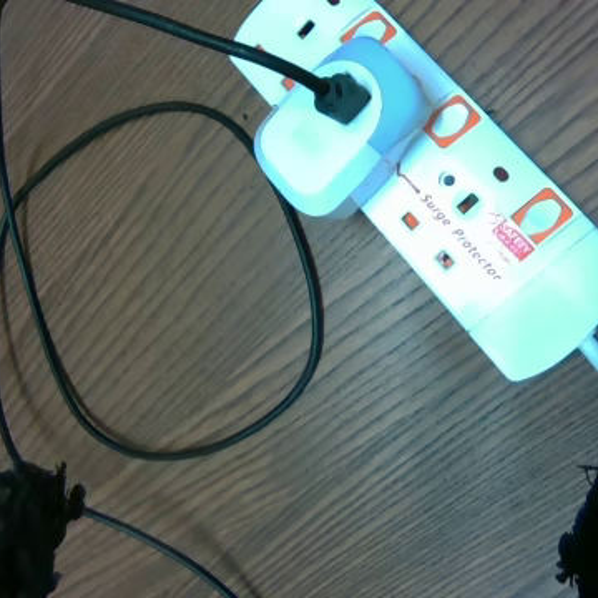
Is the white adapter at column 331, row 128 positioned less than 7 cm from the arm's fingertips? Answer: no
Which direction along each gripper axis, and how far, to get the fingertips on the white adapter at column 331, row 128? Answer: 0.1 cm right / 4.4 cm up / 14.3 cm forward
